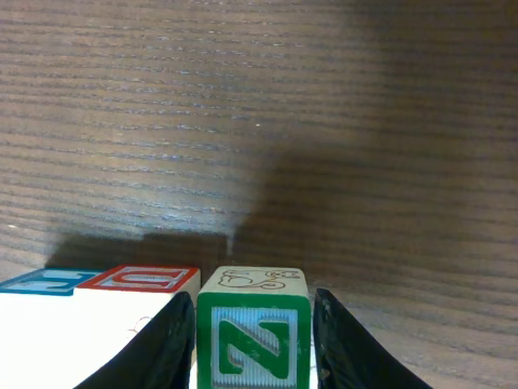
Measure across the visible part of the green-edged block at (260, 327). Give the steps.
True size ≈ 2.7 cm
Edge pixels: (198, 327), (310, 327)
Size in pixels = 310 − 198 = 112 px
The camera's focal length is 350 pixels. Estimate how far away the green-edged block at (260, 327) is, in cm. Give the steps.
Depth = focal length × true size / size in pixels = 350 × 2.7 / 112 = 8.4 cm
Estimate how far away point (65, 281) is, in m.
0.112
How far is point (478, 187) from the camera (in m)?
0.114
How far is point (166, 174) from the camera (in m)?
0.124
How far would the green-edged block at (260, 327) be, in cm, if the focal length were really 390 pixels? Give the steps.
Depth = focal length × true size / size in pixels = 390 × 2.7 / 112 = 9.4 cm
